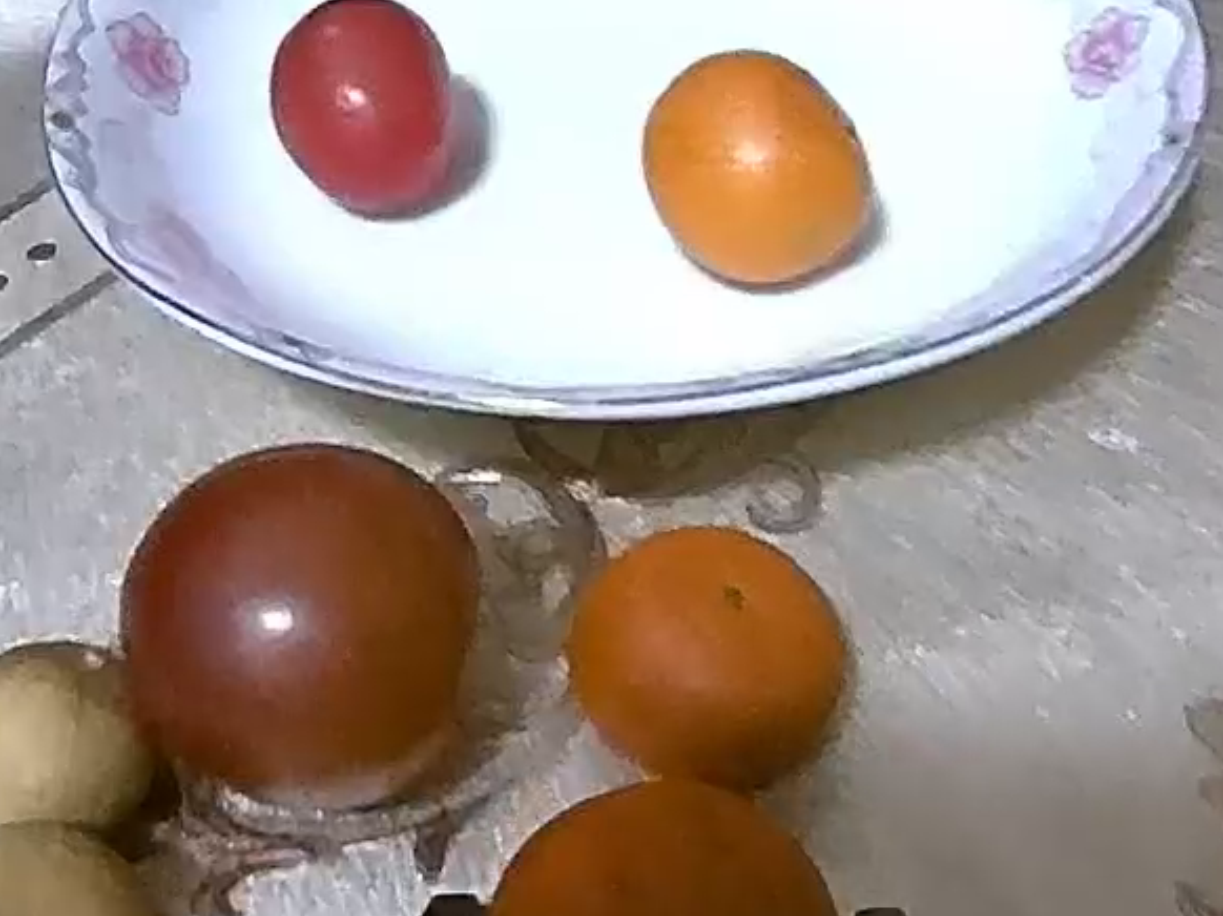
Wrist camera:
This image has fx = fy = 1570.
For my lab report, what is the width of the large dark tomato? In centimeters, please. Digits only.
4.0
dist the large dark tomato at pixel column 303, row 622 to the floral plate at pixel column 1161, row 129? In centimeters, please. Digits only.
14.0
